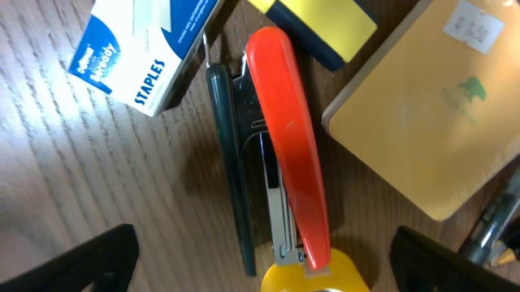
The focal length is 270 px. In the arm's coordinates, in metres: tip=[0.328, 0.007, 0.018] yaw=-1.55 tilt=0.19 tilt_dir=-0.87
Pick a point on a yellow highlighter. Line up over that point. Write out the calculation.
Yellow highlighter: pixel (329, 25)
Going straight down, the gripper lands at: (254, 214)
Error right in the picture ≈ 0.025 m
Error up in the picture ≈ 0.073 m
Picture right, in the arm's axes = (cos(yaw), sin(yaw)) = (cos(-1.55), sin(-1.55)) = (0.021, -1.000)
Picture up, in the arm's axes = (-sin(yaw), cos(yaw)) = (1.000, 0.021)
Move = error right × picture right + error up × picture up = 0.025 × (0.021, -1.000) + 0.073 × (1.000, 0.021) = (0.074, -0.023) m
Goal = tip + move = (0.328, 0.007) + (0.074, -0.023) = (0.402, -0.016) m
Distance to move = √(0.074² + (-0.023)²) = 0.077 m
Lined up before moving (within 0.02 m)? 0.077 ≥ 0.02, so no
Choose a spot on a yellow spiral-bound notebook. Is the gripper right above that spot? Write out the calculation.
Yellow spiral-bound notebook: pixel (421, 116)
Going straight down, the gripper lands at: (254, 214)
Error right in the picture ≈ 0.069 m
Error up in the picture ≈ 0.040 m
Picture right, in the arm's axes = (cos(yaw), sin(yaw)) = (cos(-1.55), sin(-1.55)) = (0.021, -1.000)
Picture up, in the arm's axes = (-sin(yaw), cos(yaw)) = (1.000, 0.021)
Move = error right × picture right + error up × picture up = 0.069 × (0.021, -1.000) + 0.040 × (1.000, 0.021) = (0.041, -0.068) m
Goal = tip + move = (0.328, 0.007) + (0.041, -0.068) = (0.369, -0.061) m
Distance to move = √(0.041² + (-0.068)²) = 0.079 m
Lined up (within 0.02 m)? 0.079 ≥ 0.02, so no
